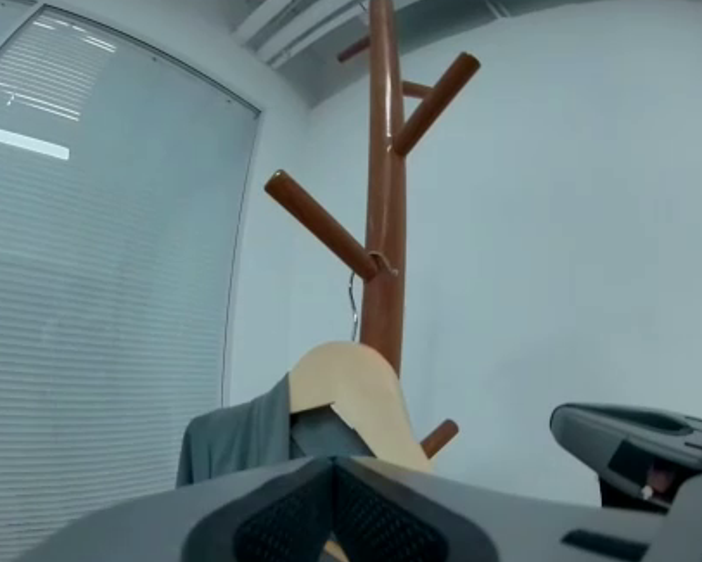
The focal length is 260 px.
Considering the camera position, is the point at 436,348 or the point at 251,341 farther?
the point at 251,341

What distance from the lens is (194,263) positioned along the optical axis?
2.417ft

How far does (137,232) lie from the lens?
608mm

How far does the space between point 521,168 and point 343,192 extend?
618mm

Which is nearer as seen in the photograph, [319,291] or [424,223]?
[424,223]

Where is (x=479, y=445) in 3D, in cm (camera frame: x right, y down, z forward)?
(34.2, 40.6, 55.3)

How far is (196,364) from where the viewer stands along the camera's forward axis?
673 mm

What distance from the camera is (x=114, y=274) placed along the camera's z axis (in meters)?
0.540

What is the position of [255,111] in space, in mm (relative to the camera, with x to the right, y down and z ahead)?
(-397, -756, 1032)

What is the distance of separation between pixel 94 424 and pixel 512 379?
1060 mm

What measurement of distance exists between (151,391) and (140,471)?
0.231 m

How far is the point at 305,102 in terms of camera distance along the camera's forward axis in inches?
50.50

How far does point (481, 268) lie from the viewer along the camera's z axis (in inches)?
26.97

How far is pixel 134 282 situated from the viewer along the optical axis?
22.80 inches

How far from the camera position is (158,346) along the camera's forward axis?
23.47 inches

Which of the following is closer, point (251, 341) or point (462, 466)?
point (462, 466)

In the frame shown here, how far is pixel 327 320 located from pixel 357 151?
692mm
